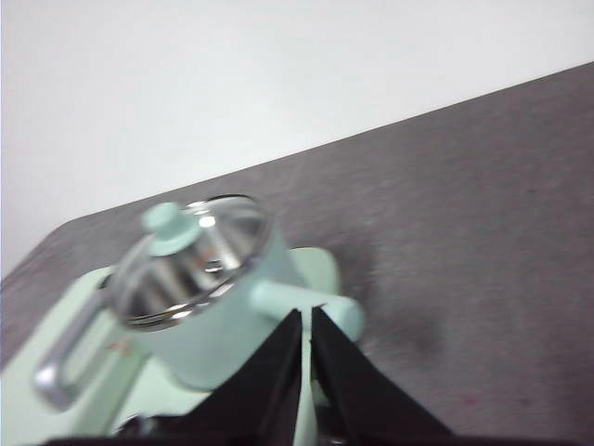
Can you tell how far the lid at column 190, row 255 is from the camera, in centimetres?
Approximately 35.4 centimetres.
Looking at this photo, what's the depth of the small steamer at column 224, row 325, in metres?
Approximately 0.311 metres.
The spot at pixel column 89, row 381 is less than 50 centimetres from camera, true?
Yes.
